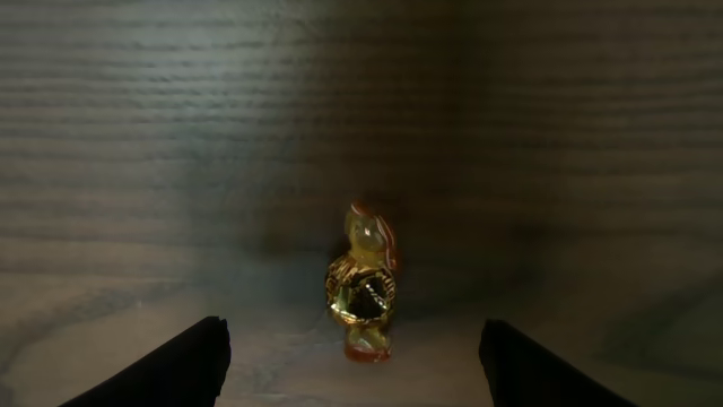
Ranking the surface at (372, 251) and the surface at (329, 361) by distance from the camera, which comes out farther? the surface at (329, 361)
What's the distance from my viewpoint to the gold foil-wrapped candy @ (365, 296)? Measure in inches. 4.3 inches
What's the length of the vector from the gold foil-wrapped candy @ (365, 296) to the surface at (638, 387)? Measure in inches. 4.6 inches
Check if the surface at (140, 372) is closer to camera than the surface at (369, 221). yep
